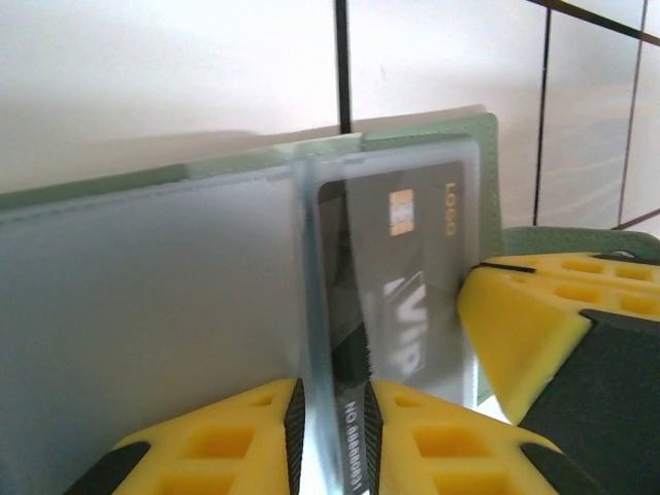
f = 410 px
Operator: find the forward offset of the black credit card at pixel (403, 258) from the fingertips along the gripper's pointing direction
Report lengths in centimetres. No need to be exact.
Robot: 3
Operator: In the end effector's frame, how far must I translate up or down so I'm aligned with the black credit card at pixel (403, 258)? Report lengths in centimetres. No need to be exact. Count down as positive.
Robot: -2
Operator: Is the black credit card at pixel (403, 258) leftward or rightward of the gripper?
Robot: right
